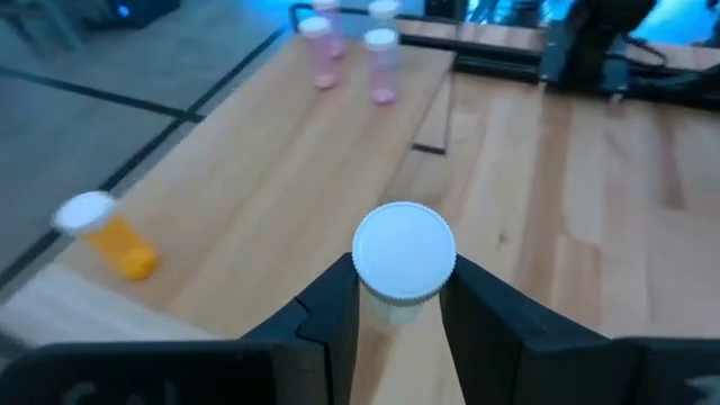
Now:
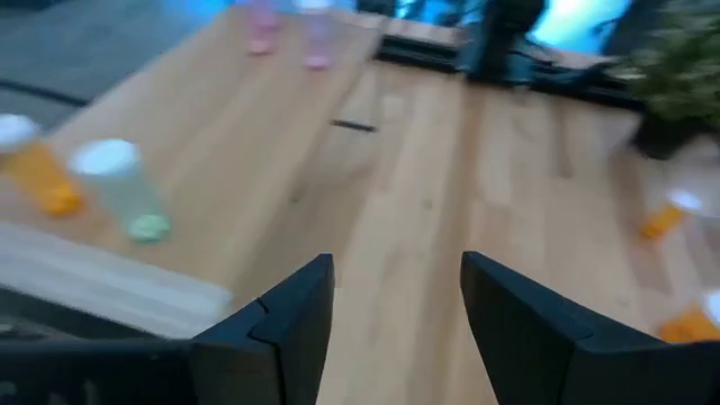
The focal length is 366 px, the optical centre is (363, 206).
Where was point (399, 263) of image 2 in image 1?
hidden
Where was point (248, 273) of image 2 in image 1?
hidden
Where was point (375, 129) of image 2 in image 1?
[445, 152]
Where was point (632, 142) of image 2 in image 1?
out of view
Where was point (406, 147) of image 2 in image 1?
[480, 172]
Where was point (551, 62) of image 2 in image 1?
[661, 66]
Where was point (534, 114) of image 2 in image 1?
[634, 127]
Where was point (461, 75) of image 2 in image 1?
[543, 84]
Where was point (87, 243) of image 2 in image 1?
[160, 307]
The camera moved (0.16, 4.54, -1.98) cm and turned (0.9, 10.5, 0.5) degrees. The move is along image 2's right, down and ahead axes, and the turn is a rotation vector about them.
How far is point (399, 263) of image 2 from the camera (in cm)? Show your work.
Match in image 1: hidden, so can't triangulate
Depth: about 39.5 cm
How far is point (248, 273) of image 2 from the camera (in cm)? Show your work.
Match in image 1: hidden, so can't triangulate
Depth: about 21.9 cm
